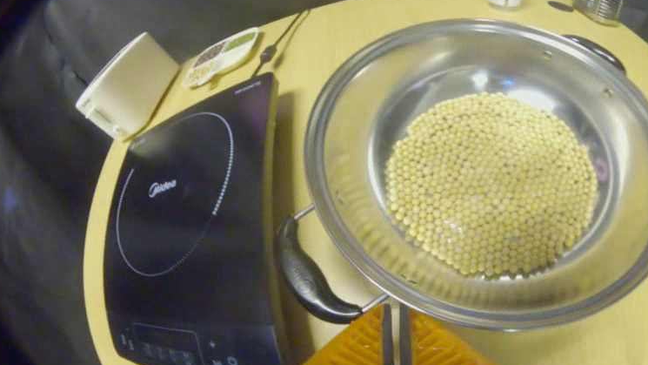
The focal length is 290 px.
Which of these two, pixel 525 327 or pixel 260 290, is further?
pixel 260 290

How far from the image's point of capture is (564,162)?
168mm

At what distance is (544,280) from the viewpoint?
0.133m

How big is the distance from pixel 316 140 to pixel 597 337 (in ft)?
0.942

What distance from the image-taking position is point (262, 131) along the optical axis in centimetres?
25.3

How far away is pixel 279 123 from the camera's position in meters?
0.333

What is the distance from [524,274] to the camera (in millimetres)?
148

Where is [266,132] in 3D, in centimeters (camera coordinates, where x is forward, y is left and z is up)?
(25.3, 5.5, 5.2)

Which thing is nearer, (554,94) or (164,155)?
(554,94)

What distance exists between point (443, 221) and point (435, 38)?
183 mm

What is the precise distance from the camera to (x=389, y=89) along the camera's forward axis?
0.230 meters

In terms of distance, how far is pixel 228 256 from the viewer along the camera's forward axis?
203mm

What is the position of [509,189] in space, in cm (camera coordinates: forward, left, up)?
(18.1, -14.2, -0.5)

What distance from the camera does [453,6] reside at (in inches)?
14.17

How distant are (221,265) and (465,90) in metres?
0.275

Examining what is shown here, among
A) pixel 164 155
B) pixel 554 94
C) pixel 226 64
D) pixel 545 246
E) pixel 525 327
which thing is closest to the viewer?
pixel 525 327

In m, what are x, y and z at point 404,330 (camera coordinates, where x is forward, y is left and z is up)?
(0.107, -0.033, -0.077)

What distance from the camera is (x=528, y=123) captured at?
19.5cm

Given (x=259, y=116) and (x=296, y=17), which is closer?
(x=259, y=116)

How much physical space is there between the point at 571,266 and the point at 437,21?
10.25 inches

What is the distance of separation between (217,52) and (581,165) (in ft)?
2.025

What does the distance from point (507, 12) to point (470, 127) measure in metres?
0.338

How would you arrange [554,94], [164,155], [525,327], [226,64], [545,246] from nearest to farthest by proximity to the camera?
[525,327] → [545,246] → [554,94] → [164,155] → [226,64]
